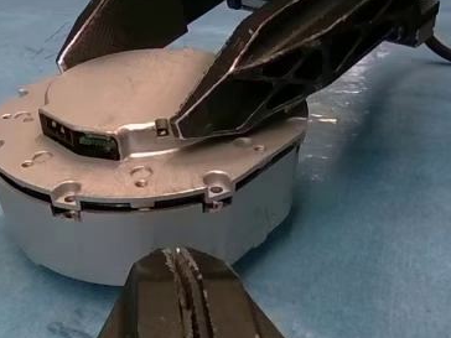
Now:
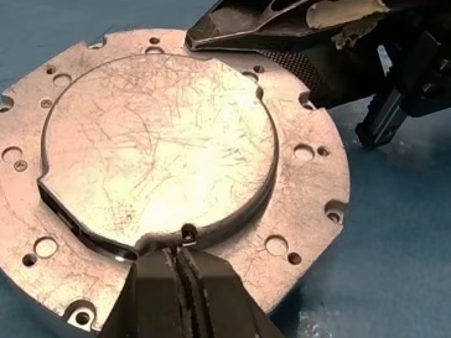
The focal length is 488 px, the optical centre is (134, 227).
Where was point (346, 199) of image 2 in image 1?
moved
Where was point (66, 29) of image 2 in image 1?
[22, 29]
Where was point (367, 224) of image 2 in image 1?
hidden
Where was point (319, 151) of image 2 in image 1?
moved
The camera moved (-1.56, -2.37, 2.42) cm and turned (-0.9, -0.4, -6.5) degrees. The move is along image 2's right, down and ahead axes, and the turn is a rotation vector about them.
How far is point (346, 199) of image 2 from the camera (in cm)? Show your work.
Same point in image 1: it moved, so can't triangulate
Depth by eye ≈ 11.9 cm
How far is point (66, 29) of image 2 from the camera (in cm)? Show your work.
Same point in image 1: (22, 29)
Lens distortion: small
Corrected for the turn = (22, 29) rotated by (0.9, 0.4, 6.5) degrees = (49, 9)
Shift in y = 9 - 29 = -20 px
Pixels from centre = 9 - 227 = -218 px
Depth = (focal length * move down - pixels from centre * move ahead) / shift = (488 * (-2.37) - (-218) * 2.42) / (-20) = (-1156.56 - (-527.56)) / (-20) = -629 / (-20) = 31.4 cm
